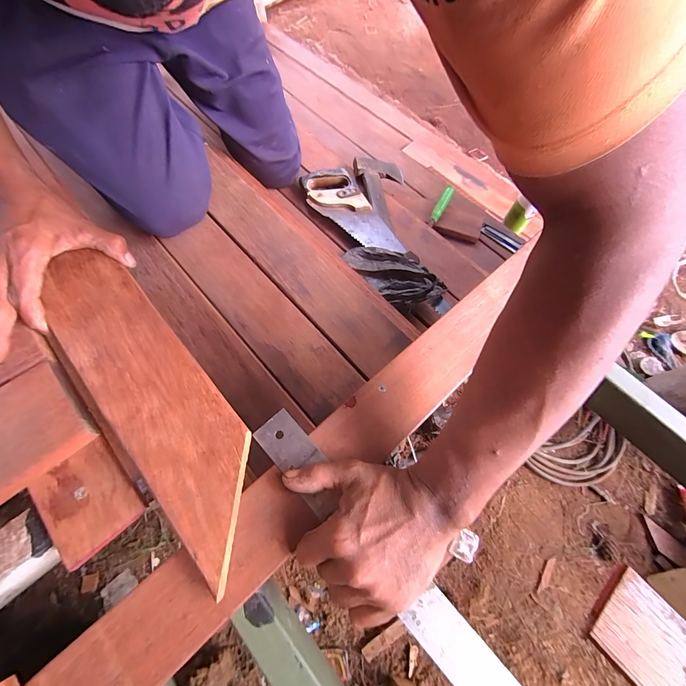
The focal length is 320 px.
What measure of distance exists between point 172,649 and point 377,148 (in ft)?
3.94

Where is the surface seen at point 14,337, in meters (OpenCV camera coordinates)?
(-0.310, -0.006, 0.304)

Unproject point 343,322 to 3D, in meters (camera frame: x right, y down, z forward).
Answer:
(0.001, -0.030, 0.468)

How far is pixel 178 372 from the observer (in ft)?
0.99

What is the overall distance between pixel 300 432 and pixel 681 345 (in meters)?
1.46

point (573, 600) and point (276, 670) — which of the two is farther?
point (573, 600)

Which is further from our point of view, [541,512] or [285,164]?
[541,512]

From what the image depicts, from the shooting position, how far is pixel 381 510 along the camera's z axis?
0.25 metres

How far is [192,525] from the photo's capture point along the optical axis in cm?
25.1

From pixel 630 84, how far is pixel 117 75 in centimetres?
49.3

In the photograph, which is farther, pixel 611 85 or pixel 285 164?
pixel 285 164

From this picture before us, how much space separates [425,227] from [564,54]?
1.962ft

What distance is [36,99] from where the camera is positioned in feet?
1.08

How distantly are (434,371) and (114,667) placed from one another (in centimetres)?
34.6

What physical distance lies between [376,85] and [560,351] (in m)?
1.84

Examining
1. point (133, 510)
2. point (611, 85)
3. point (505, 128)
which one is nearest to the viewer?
point (611, 85)

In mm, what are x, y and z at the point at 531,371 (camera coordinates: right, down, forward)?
(126, 19, 216)

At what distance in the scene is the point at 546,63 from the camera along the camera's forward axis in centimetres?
15.2

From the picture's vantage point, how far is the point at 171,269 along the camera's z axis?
0.49 metres

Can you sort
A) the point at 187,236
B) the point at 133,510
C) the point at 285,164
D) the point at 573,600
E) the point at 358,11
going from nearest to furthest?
the point at 133,510, the point at 187,236, the point at 285,164, the point at 573,600, the point at 358,11

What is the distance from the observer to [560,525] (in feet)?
2.95

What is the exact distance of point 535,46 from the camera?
14.9 cm

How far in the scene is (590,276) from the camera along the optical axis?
0.19 meters
